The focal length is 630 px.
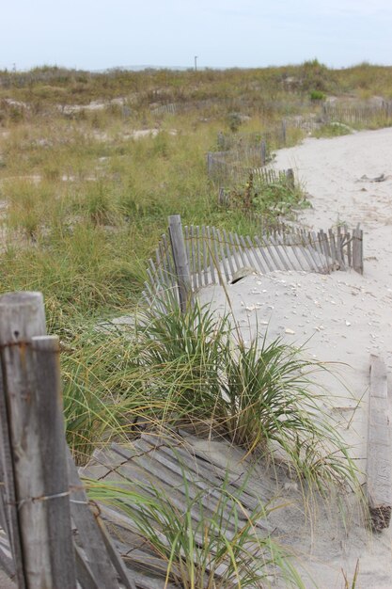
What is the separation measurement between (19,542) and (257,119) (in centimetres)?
1732

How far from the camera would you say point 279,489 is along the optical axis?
2.91 m

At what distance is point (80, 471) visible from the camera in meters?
2.44

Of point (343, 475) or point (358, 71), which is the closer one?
point (343, 475)

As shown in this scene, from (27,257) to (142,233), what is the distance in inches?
58.2

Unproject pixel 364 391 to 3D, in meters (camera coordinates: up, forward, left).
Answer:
(-0.60, 3.92, -1.04)

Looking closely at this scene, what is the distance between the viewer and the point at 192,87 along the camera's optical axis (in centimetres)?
2648

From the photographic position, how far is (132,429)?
2975mm

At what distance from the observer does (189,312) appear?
10.7 ft

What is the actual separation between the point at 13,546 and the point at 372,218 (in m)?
8.05

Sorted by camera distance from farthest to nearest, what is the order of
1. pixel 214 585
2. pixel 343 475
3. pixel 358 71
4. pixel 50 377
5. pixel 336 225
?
pixel 358 71
pixel 336 225
pixel 343 475
pixel 214 585
pixel 50 377

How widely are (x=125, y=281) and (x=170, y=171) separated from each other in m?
4.75

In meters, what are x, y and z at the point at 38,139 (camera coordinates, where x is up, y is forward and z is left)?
(3.52, 14.36, 3.59)

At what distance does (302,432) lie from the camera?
10.2 ft

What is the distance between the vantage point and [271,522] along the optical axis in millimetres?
2766

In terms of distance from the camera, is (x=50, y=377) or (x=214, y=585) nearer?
(x=50, y=377)

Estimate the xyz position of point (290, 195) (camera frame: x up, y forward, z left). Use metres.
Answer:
(1.40, 8.90, -1.33)

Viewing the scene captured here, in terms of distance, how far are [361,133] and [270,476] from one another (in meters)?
15.8

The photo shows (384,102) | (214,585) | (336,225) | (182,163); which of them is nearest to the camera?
(214,585)

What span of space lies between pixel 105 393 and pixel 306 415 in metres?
0.97

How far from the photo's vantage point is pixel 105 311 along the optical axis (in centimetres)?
458

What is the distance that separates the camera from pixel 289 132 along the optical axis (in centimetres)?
1580

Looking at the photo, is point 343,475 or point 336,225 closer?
point 343,475
